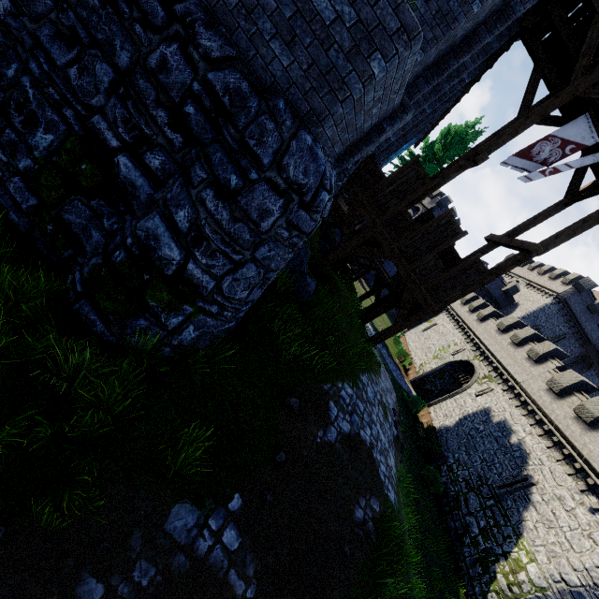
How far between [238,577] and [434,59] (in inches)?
504

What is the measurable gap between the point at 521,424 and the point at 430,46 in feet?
76.9

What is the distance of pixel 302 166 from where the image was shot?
14.3ft

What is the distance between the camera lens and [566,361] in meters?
41.6

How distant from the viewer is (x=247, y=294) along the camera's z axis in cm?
528

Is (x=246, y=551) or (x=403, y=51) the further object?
(x=246, y=551)

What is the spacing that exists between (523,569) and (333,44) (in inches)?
871

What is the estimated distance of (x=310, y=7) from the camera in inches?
161

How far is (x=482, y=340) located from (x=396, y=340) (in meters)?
10.0

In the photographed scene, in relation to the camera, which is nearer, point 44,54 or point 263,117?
point 263,117

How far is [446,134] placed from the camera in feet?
109

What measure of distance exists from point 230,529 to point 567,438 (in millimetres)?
21951

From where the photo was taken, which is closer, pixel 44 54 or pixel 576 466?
pixel 44 54

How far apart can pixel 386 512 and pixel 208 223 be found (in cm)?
743

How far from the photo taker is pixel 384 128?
23.8ft

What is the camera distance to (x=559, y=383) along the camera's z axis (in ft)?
67.4

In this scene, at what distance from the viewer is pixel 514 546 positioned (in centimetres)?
1546

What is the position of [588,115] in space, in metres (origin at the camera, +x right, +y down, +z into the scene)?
(10.13, -6.45, 10.51)

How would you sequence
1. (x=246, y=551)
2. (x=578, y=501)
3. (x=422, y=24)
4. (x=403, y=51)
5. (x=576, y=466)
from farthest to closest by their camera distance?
(x=576, y=466) → (x=578, y=501) → (x=422, y=24) → (x=246, y=551) → (x=403, y=51)

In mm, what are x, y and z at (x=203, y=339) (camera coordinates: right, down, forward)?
(-1682, 697, 5250)

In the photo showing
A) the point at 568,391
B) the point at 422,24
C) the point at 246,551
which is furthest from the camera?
the point at 568,391

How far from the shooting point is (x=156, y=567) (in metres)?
3.75

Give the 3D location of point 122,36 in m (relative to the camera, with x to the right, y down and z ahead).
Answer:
(-2.57, -3.80, 4.34)
